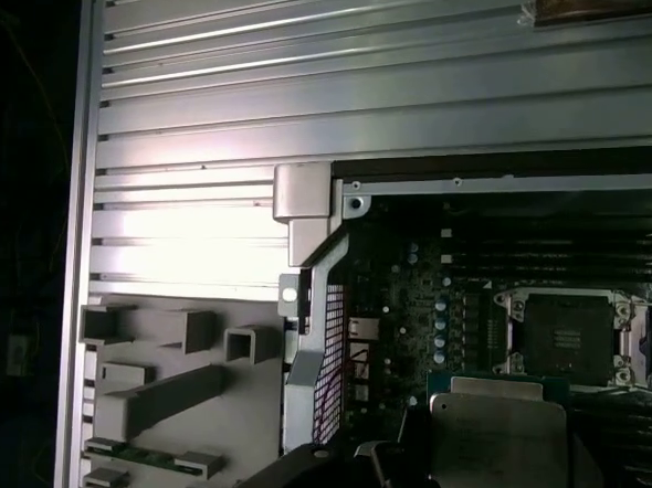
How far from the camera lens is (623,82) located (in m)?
0.32

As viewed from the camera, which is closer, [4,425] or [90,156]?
[90,156]

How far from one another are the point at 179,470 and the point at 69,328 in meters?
0.19

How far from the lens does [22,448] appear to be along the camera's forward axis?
5.261ft

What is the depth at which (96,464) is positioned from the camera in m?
0.41

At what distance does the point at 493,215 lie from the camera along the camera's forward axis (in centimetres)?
32.7

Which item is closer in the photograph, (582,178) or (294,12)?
(582,178)

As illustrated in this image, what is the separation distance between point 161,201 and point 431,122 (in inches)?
10.91

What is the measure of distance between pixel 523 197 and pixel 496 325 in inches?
5.51

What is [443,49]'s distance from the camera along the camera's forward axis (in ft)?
1.20

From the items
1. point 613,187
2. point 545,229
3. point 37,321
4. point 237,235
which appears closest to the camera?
point 613,187

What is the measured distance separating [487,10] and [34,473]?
201.9cm

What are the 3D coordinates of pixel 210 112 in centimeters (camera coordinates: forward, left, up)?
(43.3, 11.4, 13.0)

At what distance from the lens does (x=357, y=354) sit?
32.7 centimetres

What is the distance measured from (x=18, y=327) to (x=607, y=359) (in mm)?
1969

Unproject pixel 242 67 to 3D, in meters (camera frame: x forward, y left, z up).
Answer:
(0.426, 0.081, 0.170)

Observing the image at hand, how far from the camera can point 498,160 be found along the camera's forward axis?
0.652 ft

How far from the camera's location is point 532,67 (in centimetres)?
34.2

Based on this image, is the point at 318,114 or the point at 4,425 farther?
the point at 4,425

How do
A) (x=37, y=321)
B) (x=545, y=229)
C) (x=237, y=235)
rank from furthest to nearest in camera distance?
(x=37, y=321) > (x=237, y=235) > (x=545, y=229)

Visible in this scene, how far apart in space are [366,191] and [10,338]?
6.425ft

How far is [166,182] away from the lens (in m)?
0.45

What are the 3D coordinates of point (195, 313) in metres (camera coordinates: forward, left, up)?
(0.380, 0.115, -0.061)
